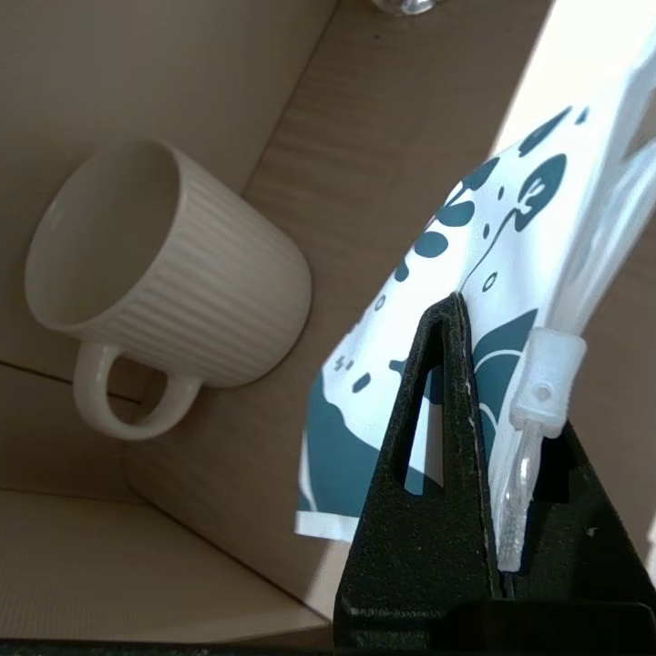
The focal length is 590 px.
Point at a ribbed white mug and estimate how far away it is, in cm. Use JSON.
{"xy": [169, 276], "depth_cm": 22.6}
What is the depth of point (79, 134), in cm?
27.4
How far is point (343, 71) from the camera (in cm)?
35.6
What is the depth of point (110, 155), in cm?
26.0
